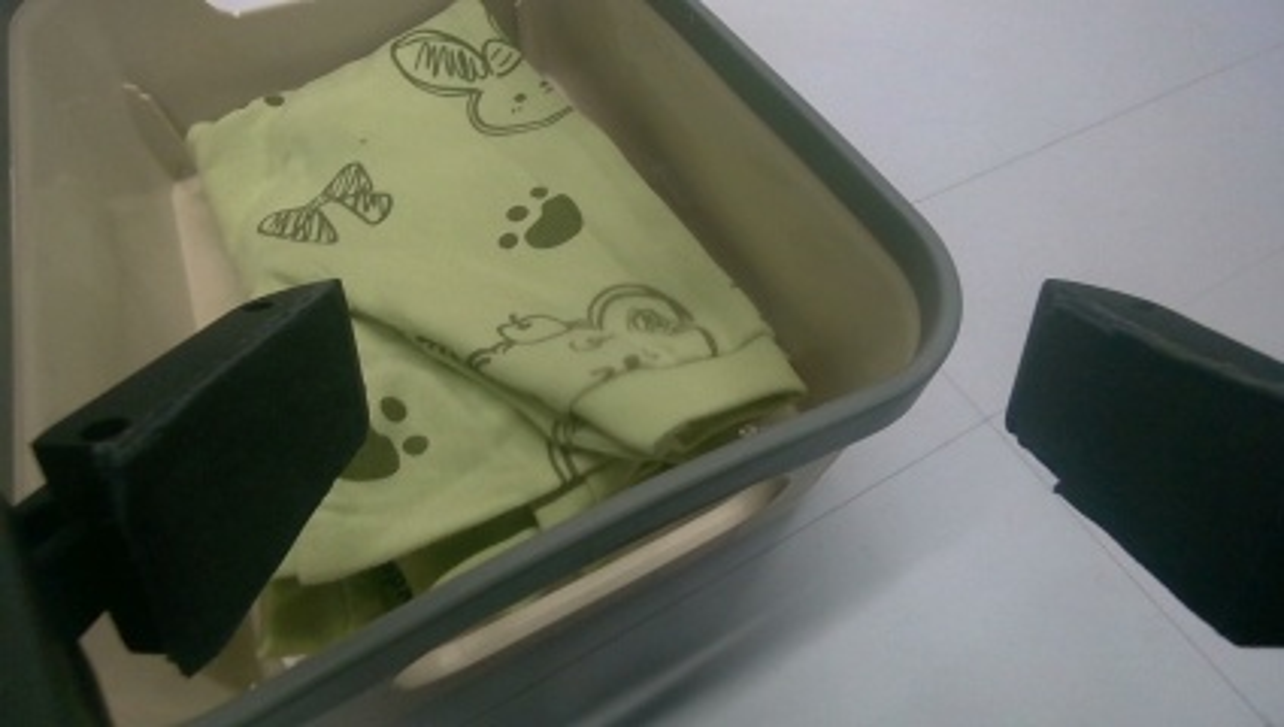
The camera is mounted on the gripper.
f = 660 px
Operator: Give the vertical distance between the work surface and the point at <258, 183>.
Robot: 20 mm
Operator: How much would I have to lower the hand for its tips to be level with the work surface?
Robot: 107 mm
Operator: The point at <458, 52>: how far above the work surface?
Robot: 32 mm
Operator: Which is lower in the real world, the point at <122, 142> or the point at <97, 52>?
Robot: the point at <122, 142>
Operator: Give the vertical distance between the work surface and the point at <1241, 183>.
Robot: 0 mm
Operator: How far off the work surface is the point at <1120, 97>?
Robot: 0 mm
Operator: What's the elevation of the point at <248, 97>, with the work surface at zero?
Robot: 23 mm
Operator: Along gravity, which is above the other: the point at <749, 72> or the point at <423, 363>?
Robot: the point at <749, 72>
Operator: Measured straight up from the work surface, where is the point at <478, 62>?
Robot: 31 mm
